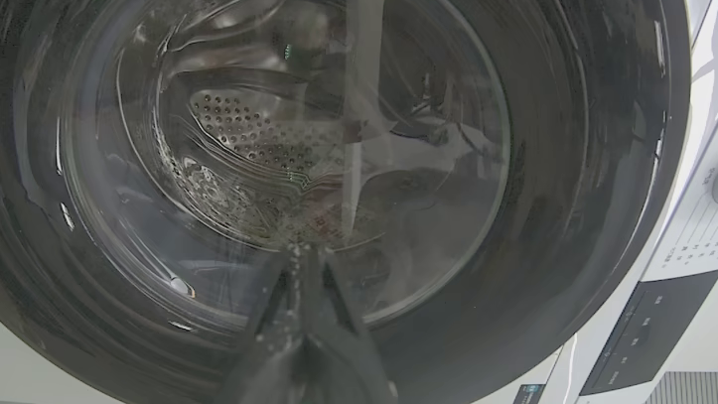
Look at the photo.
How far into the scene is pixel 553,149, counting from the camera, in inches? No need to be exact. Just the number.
12

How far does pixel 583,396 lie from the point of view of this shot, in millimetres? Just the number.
495

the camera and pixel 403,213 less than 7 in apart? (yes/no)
no

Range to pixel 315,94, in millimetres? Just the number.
366

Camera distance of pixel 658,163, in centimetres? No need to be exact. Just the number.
30

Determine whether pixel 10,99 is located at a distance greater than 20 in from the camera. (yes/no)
no

